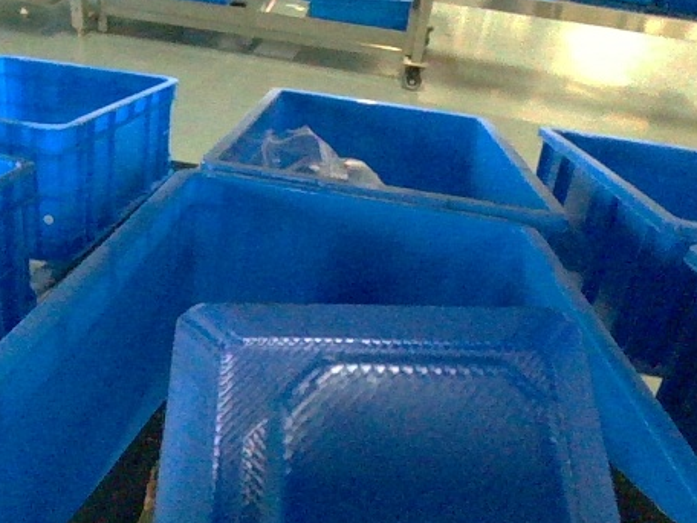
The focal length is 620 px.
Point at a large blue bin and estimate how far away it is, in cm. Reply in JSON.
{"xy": [506, 407], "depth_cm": 6.6}
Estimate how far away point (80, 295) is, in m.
0.338
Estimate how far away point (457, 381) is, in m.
0.067
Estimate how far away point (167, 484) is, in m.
0.064
